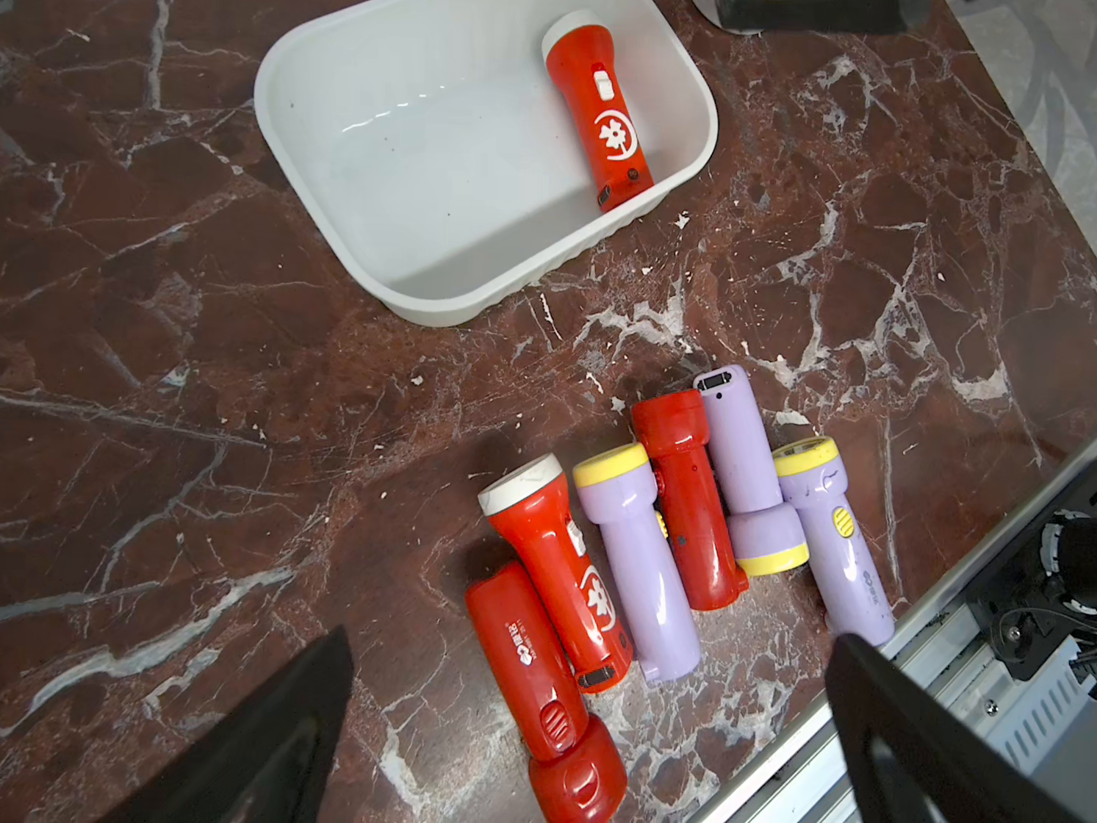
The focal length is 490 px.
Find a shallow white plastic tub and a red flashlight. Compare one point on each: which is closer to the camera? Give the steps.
Shallow white plastic tub: at (411, 108), depth ≈ 32.6 cm
Red flashlight: at (671, 420), depth ≈ 29.1 cm
Compare the depths: 29.1 < 32.6
Closer: red flashlight
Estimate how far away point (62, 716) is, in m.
0.23
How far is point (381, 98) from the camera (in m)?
0.31
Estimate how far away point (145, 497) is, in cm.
25.2
